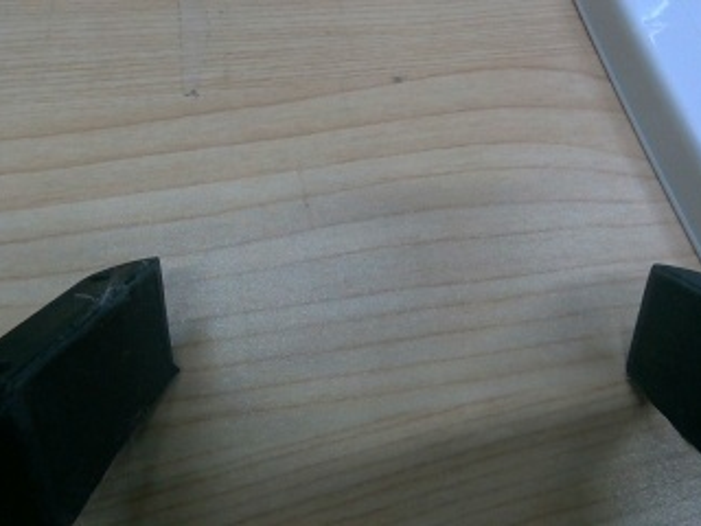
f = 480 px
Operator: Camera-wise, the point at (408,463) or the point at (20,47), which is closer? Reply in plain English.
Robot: The point at (408,463).
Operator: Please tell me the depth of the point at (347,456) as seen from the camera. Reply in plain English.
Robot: 0.089 m.
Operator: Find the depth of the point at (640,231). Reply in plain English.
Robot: It's 0.109 m away.
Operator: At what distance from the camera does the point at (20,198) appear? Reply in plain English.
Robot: Estimated at 0.113 m.
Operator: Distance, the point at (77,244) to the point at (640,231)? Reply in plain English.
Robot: 0.129 m or so.
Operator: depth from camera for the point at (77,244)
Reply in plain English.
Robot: It's roughly 0.108 m from the lens.
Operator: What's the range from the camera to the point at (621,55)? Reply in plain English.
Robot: I'd say 0.126 m.
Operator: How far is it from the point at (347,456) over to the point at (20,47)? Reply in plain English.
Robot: Looks like 0.141 m.
